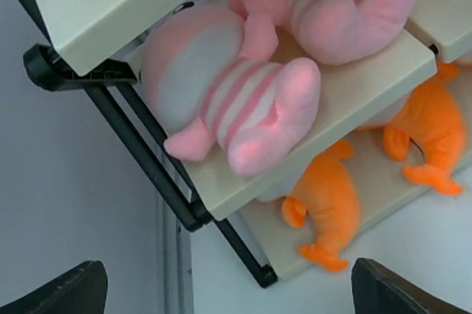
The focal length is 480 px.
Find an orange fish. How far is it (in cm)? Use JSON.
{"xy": [324, 192], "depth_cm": 53.7}
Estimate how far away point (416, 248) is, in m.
0.558
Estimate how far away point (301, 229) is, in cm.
59.2
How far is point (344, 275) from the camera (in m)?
0.581
